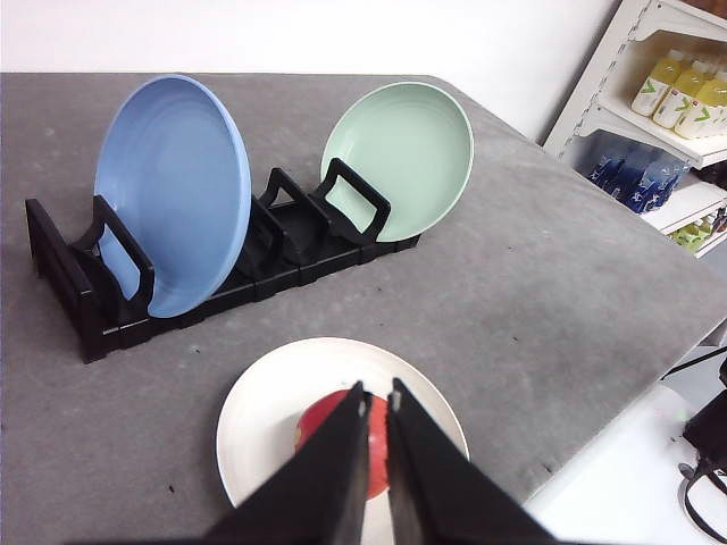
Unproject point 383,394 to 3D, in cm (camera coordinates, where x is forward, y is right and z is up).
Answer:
(46.7, 0.5, -11.2)

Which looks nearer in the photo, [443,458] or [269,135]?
[443,458]

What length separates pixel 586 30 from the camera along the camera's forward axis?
154.1 centimetres

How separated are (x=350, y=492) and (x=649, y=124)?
1795 mm

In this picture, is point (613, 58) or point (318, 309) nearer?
point (318, 309)

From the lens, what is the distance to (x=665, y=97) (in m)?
1.57

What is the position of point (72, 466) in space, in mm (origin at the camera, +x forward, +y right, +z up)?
(354, -209, -133)

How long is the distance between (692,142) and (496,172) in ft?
3.23

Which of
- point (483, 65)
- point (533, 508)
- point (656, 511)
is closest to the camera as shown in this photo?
point (533, 508)

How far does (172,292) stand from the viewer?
45.5 cm

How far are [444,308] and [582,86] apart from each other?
4.464ft

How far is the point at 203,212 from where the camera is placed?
0.43 metres

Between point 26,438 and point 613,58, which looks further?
point 613,58

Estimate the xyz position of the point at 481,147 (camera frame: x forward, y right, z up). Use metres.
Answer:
(0.996, 0.199, 0.240)

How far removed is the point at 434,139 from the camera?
24.81 inches

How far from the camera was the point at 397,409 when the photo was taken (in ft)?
0.37

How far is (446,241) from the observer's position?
71.1cm

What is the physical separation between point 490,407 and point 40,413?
38.1 cm

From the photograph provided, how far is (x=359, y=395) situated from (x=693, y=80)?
1764mm

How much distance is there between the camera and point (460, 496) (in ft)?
0.25

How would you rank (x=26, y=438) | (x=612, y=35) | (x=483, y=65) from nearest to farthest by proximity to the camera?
(x=26, y=438) < (x=483, y=65) < (x=612, y=35)

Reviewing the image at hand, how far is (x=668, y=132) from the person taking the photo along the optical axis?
1.57 meters

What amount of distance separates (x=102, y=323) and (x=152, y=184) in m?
0.14
